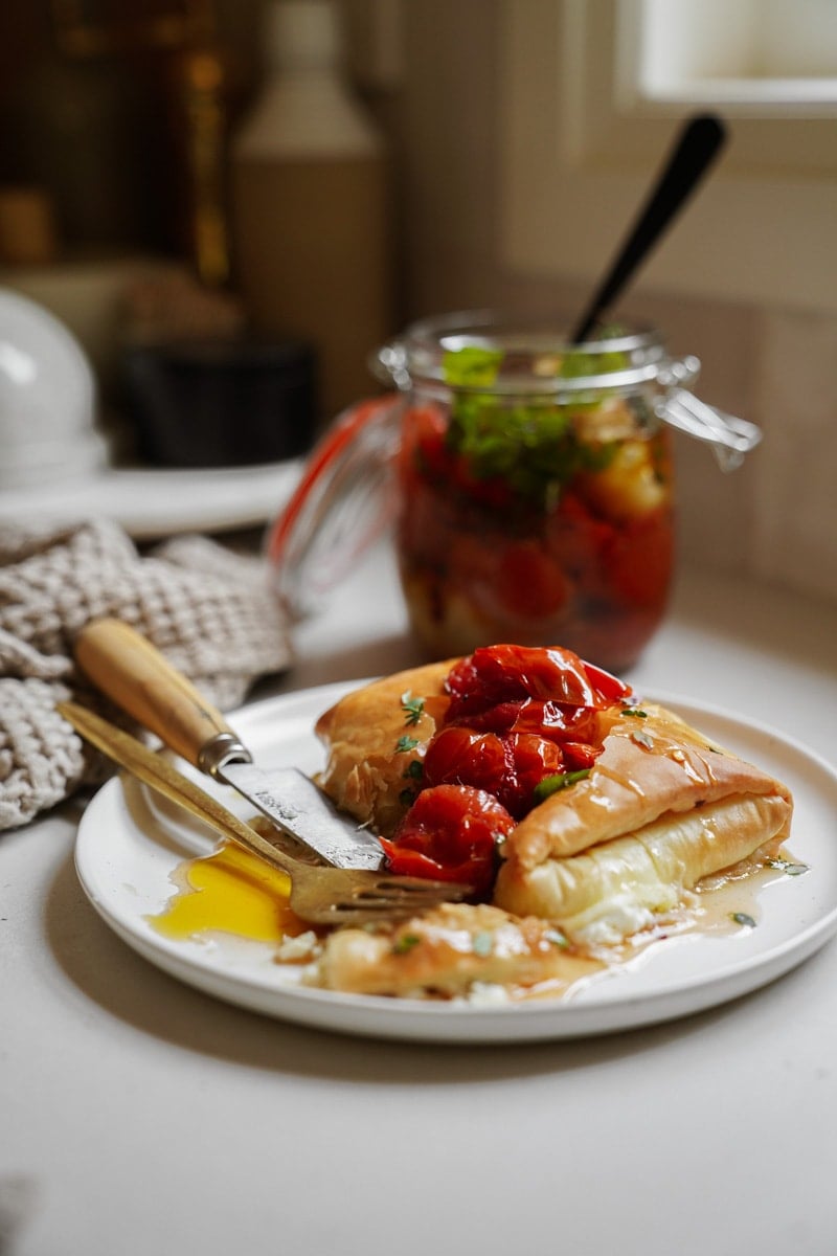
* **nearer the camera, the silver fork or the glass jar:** the silver fork
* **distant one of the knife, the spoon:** the spoon
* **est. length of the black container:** 94 mm
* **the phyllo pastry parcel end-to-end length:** 145 mm
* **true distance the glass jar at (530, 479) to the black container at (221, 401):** 277 mm
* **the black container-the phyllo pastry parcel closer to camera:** the phyllo pastry parcel
